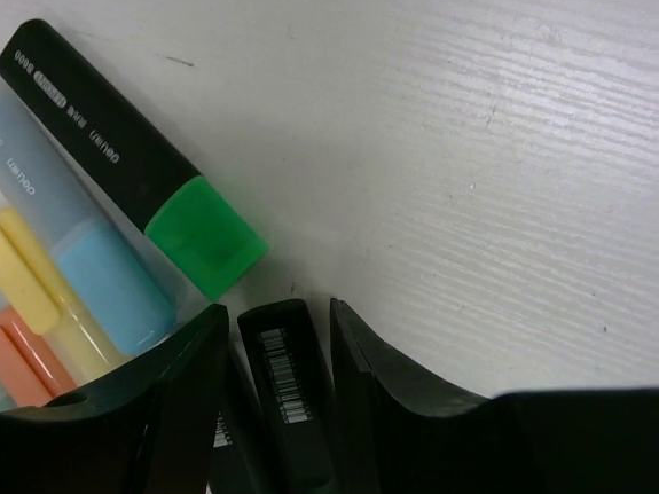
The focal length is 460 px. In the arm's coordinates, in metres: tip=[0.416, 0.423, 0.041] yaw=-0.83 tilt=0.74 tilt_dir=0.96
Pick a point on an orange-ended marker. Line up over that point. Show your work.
Orange-ended marker: at (292, 410)
Going straight down, the gripper lands at: (278, 311)
Gap right in the image ≈ 0.005 m
Gap up in the image ≈ -0.032 m
Image right, in the arm's axes = (cos(yaw), sin(yaw)) = (cos(-0.83), sin(-0.83)) = (0.675, -0.738)
Image up, in the arm's axes = (-sin(yaw), cos(yaw)) = (0.738, 0.675)
Move = gap right · image right + gap up · image up = 0.005 · (0.675, -0.738) + (-0.032) · (0.738, 0.675) = (-0.020, -0.025) m
Target = tip + move = (0.416, 0.423) + (-0.020, -0.025) = (0.396, 0.398) m
Distance to move = √((-0.020)² + (-0.025)²) = 0.032 m
Lined up before the move (within 0.02 m)? 0.032 ≥ 0.02, so no
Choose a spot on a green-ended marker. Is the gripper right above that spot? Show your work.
Green-ended marker: at (120, 147)
Going straight down, the gripper lands at: (278, 311)
Gap right in the image ≈ -0.046 m
Gap up in the image ≈ 0.053 m
Image right, in the arm's axes = (cos(yaw), sin(yaw)) = (cos(-0.83), sin(-0.83)) = (0.675, -0.738)
Image up, in the arm's axes = (-sin(yaw), cos(yaw)) = (0.738, 0.675)
Move = gap right · image right + gap up · image up = -0.046 · (0.675, -0.738) + 0.053 · (0.738, 0.675) = (0.008, 0.070) m
Target = tip + move = (0.416, 0.423) + (0.008, 0.070) = (0.424, 0.493) m
Distance to move = √(0.008² + 0.070²) = 0.070 m
Lined up (within 0.02 m)? 0.070 ≥ 0.02, so no
